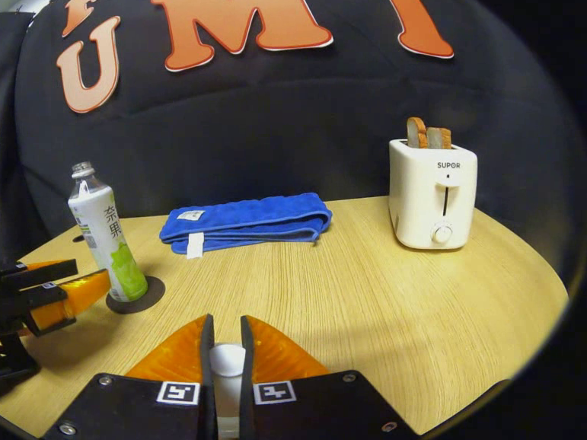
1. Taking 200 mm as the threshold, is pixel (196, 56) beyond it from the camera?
Yes.
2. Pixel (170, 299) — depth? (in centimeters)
28.1
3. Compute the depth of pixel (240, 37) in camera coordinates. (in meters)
0.375
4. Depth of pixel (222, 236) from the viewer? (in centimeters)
44.2
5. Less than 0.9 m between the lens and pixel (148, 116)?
Yes.
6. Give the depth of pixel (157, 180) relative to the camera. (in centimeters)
55.1
